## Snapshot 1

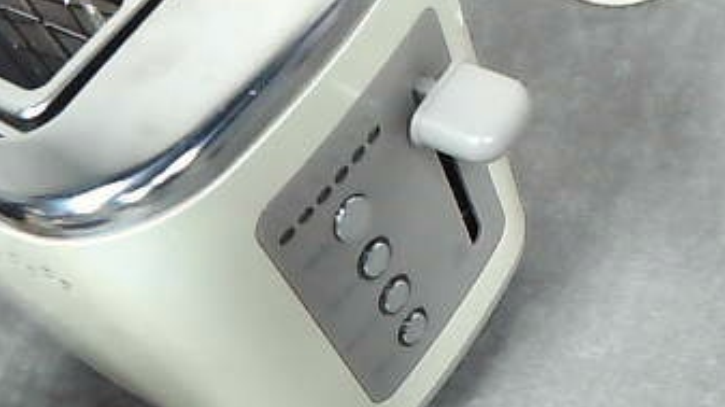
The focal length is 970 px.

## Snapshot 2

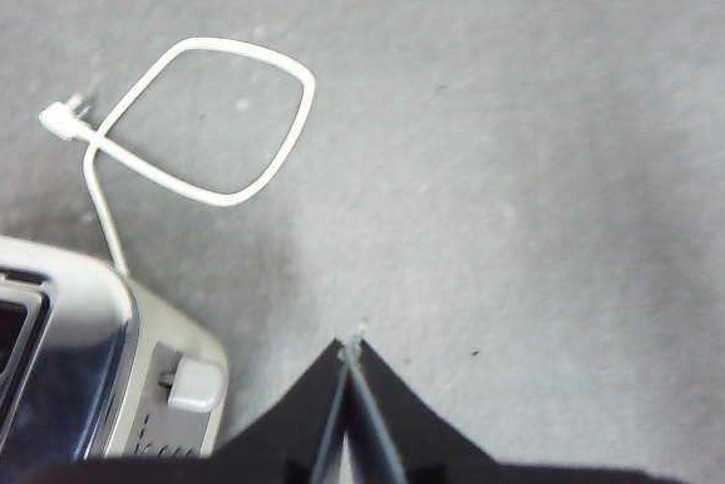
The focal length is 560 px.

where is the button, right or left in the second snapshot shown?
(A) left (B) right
A
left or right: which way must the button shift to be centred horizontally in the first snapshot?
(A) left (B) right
A
